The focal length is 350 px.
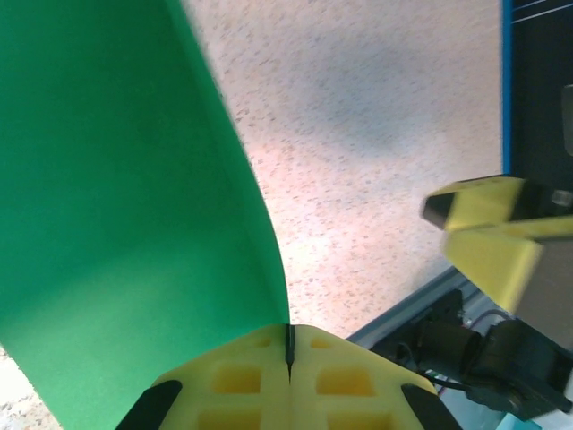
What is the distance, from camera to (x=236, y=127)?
0.857ft

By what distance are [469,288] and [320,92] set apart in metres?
0.400

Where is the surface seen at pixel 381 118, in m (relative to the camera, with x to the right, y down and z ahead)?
(0.101, -0.101, 0.367)

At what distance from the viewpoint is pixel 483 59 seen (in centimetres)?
49.8

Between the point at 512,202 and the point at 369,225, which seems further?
the point at 369,225

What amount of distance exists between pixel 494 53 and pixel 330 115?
1.212 feet

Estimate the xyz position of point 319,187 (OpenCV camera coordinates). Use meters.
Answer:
(0.030, -0.025, 0.320)

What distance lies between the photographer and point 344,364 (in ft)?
0.228

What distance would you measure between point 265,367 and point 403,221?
369 millimetres

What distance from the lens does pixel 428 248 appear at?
0.450 m

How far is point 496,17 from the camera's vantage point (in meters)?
0.512

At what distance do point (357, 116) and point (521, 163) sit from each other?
0.423 metres

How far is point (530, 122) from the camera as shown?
57.5 cm

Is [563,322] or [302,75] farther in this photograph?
[302,75]

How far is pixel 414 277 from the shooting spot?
436mm

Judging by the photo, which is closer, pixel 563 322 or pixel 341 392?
pixel 341 392

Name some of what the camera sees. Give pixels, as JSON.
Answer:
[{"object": "paper", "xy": [126, 206]}]

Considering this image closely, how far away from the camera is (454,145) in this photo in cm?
46.8
